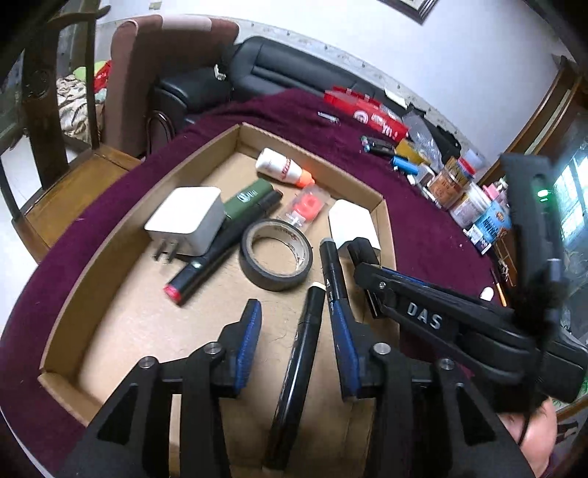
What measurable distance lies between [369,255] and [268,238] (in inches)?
3.47

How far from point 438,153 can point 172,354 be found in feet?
5.14

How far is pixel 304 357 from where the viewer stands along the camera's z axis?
138 millimetres

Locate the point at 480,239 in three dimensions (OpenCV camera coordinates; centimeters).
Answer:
(47.4, -2.2, 43.6)

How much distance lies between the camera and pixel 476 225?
46.6cm

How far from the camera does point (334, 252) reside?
204 mm

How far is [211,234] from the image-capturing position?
15.3 cm

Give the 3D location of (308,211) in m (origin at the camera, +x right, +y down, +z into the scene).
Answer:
(0.014, -0.038, 0.228)

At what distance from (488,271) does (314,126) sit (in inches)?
22.15

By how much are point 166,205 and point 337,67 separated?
61.36 inches

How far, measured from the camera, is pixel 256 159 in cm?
26.1

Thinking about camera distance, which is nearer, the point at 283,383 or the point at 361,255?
the point at 283,383

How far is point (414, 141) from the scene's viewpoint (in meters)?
1.15

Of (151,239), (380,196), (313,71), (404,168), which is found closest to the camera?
(151,239)

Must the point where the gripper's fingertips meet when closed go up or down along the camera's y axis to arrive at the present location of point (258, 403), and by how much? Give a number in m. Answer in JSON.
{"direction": "down", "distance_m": 0.064}

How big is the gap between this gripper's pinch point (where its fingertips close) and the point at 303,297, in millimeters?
48

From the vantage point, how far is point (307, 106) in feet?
1.56

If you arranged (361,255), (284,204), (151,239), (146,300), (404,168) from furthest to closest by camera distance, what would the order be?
(404,168) > (284,204) > (361,255) > (151,239) > (146,300)

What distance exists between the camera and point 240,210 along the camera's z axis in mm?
187

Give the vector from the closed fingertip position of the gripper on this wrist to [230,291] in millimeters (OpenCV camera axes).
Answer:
(-46, -4, 26)

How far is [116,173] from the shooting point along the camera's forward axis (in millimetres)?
465

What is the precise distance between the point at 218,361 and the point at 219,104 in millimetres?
1387

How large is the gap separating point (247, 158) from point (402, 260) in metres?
0.24

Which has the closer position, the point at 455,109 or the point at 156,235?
the point at 156,235

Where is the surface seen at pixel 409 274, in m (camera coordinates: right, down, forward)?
(0.146, 0.034, 0.262)

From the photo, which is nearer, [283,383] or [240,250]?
[283,383]

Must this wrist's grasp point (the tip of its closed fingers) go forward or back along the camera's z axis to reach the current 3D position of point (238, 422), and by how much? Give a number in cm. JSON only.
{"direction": "back", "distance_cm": 2.5}
